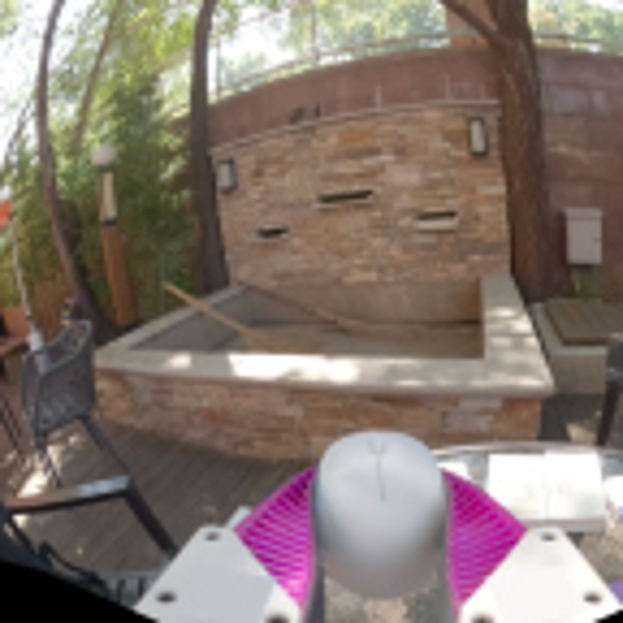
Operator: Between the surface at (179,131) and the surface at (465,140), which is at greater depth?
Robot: the surface at (179,131)
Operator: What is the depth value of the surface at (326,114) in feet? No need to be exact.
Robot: 10 ft
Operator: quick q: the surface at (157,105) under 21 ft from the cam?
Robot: yes
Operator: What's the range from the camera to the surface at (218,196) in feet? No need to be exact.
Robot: 12 ft
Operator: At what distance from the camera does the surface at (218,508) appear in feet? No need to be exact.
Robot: 5 ft
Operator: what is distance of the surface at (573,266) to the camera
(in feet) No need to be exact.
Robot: 9 ft
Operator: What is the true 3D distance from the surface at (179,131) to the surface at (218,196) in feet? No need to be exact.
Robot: 3 ft
